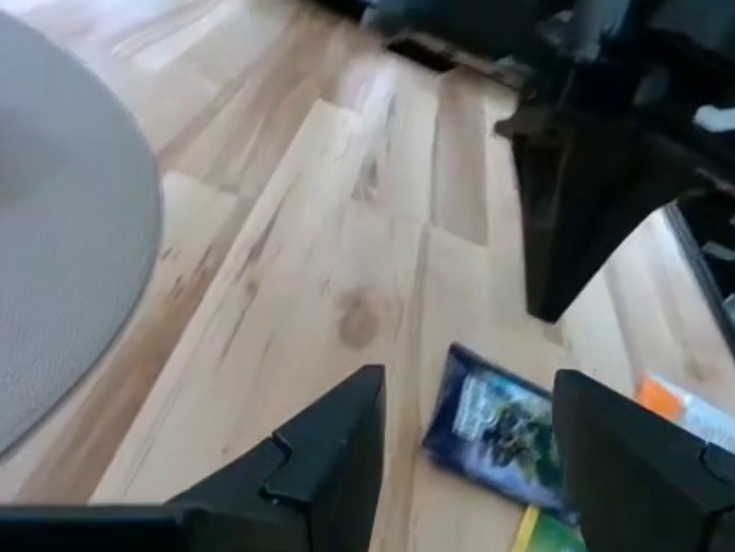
Operator: Point the gripper at the dark sachet at pixel column 490, row 441: going by the camera picture, up or down? Reply in plain English.
Robot: Nudge it down.
Operator: Along the approach direction, how far must the gripper still advance to reach the dark sachet at pixel column 490, row 441? (in cm) A rough figure will do. Reply in plain English.
Robot: Something like 10 centimetres.
Operator: From the wrist camera view, is the dark sachet at pixel column 490, row 441 on the gripper's left side? Write 1 for yes and 0 for no.
Robot: 0
